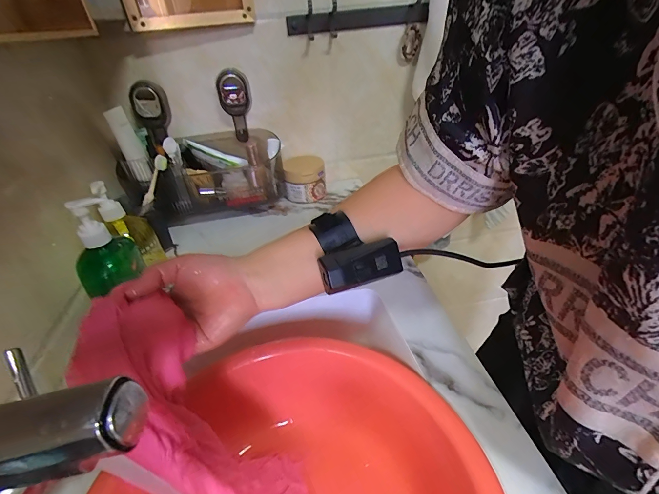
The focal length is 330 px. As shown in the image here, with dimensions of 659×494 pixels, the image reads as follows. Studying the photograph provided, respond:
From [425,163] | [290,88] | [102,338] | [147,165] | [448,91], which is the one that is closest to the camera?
[102,338]

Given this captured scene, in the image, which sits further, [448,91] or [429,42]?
[429,42]

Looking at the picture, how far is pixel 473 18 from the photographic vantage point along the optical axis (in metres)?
0.207

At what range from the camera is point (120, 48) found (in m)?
0.610

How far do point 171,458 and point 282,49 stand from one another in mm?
682

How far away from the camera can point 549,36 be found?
7.25 inches

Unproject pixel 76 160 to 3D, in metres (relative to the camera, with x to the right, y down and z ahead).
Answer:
(-0.612, -0.209, 0.795)

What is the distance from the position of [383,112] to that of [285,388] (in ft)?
2.027

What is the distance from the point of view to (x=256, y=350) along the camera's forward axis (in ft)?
1.352

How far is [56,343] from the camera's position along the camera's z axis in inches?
16.24

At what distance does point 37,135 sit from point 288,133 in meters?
0.572

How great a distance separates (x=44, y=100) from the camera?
0.657 metres

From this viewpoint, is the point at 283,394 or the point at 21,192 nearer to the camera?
the point at 283,394

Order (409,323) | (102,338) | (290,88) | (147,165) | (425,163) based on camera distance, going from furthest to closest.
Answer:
(290,88) > (147,165) > (409,323) > (425,163) > (102,338)

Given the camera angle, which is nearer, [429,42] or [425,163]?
[425,163]

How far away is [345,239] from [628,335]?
7.95 inches

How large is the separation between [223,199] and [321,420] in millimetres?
461

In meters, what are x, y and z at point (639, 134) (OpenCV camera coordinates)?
(0.165, -0.060, 0.175)

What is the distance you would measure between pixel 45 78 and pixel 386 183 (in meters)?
0.670

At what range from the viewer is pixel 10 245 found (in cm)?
72.3

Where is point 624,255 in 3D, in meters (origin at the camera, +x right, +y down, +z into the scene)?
(0.152, 0.004, 0.169)

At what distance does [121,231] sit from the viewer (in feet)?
1.767

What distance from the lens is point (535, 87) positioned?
0.647ft
